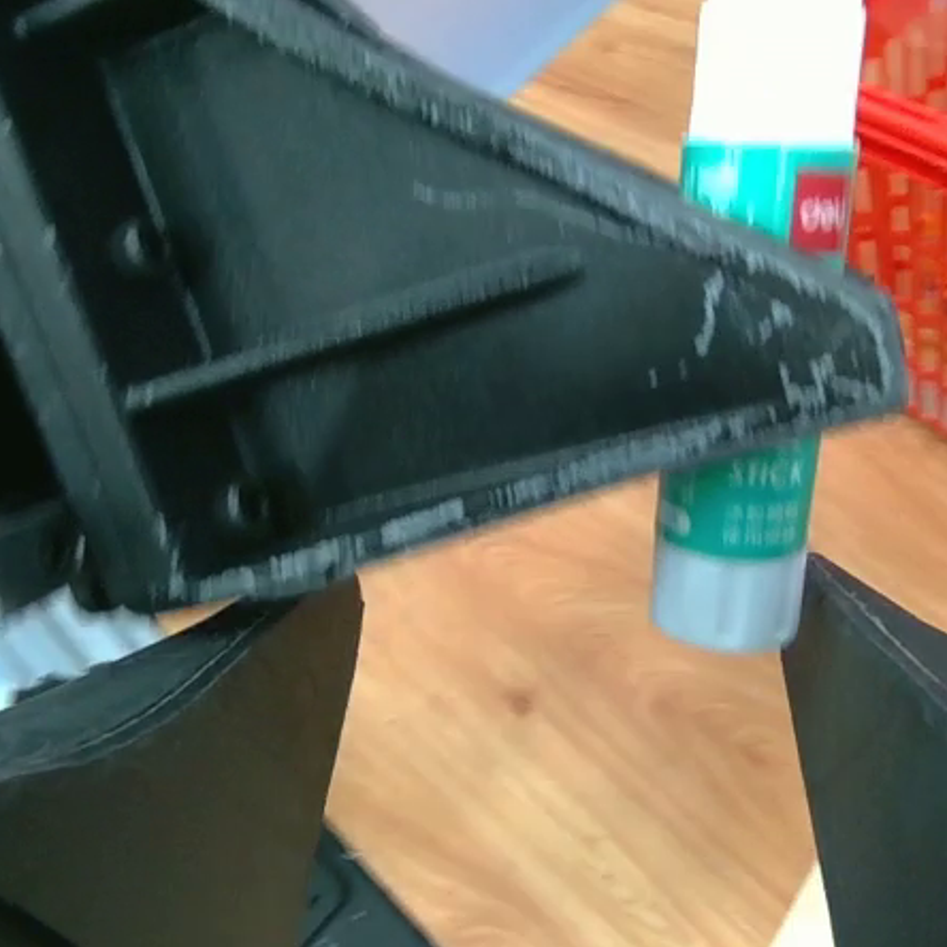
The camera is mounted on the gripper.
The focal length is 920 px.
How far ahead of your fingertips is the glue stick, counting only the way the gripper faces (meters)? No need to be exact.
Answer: about 0.01 m
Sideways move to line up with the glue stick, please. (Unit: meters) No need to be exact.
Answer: right by 0.03 m
